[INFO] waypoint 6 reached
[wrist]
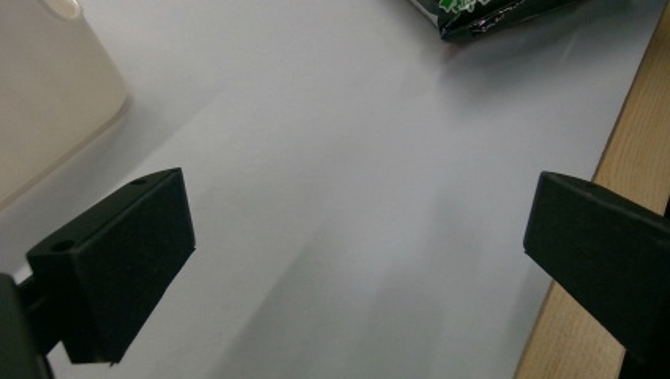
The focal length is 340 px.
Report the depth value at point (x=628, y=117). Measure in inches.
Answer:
6.3 in
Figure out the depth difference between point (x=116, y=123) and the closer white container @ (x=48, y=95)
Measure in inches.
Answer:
1.5 in
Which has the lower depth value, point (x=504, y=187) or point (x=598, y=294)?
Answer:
Point (x=598, y=294)
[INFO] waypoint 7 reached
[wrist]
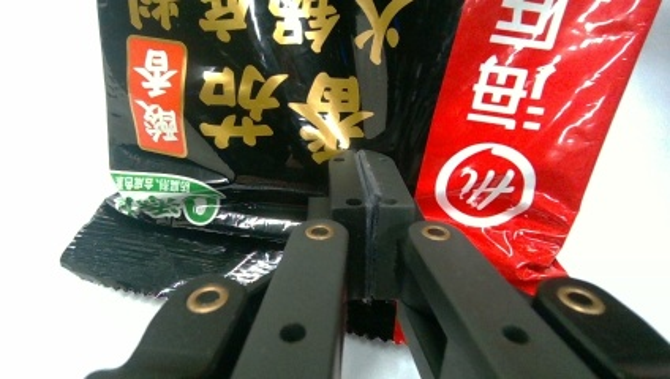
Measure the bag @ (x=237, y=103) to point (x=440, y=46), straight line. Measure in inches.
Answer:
3.0 in
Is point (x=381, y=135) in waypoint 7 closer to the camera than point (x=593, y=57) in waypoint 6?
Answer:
Yes
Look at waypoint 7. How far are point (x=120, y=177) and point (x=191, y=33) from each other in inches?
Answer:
2.4 in
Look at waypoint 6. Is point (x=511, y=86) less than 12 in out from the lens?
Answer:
Yes
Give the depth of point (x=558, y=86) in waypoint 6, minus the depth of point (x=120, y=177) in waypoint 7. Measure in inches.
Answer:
1.7 in
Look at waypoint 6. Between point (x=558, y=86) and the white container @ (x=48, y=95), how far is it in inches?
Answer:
9.6 in
